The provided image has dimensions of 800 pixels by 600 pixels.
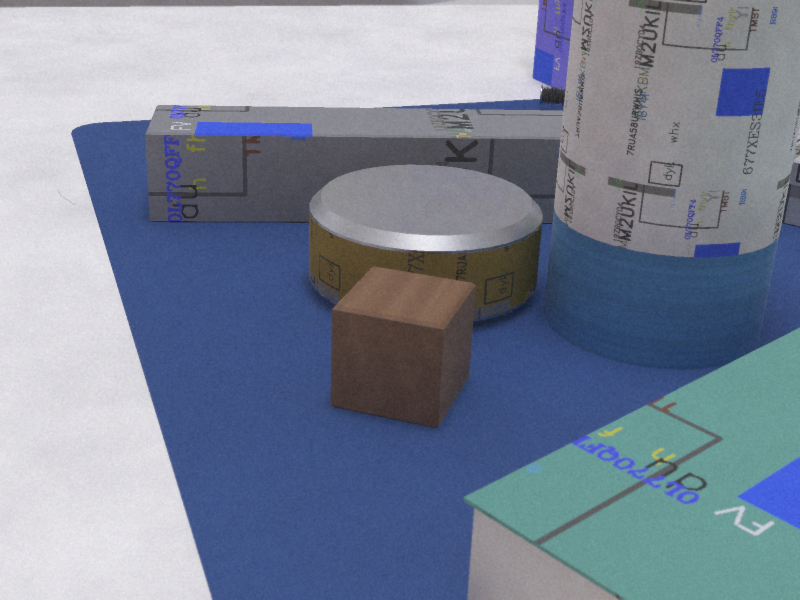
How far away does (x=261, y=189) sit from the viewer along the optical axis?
1.572ft

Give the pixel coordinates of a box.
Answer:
[326, 145]

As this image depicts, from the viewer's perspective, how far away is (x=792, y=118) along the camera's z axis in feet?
1.166

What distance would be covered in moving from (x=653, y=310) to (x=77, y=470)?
7.23 inches

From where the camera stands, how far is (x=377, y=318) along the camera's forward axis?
12.91 inches

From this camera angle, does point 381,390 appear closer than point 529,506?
No

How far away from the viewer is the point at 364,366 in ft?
1.101

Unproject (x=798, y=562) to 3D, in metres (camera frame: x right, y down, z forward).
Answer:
(0.080, 0.053, 0.231)

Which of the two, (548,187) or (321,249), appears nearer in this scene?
(321,249)

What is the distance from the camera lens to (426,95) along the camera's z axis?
0.695m

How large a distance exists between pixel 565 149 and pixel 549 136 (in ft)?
0.345

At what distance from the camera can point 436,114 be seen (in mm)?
507

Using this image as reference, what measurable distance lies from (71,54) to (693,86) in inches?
20.78

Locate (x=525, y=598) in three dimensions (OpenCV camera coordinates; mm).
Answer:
(27, 63, 244)

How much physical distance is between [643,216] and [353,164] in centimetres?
15.6

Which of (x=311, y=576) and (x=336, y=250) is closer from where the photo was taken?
(x=311, y=576)

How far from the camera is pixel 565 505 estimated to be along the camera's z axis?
246 mm

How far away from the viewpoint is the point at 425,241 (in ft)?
1.253
